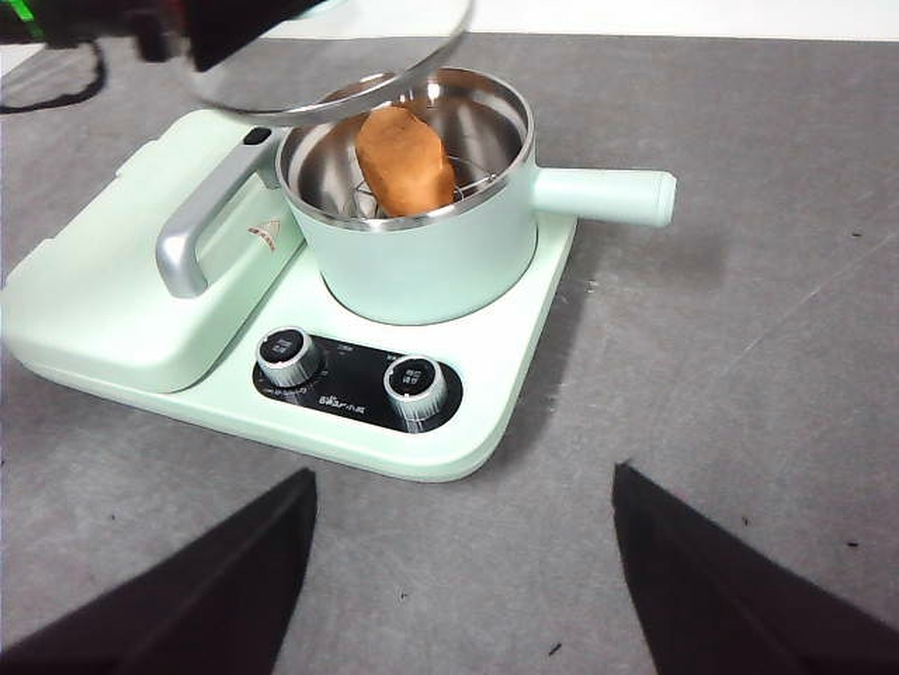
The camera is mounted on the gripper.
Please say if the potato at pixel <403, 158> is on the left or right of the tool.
left
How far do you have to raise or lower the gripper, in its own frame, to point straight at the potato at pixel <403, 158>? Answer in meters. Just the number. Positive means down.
-0.034
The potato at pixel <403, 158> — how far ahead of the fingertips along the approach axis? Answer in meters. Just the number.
0.289
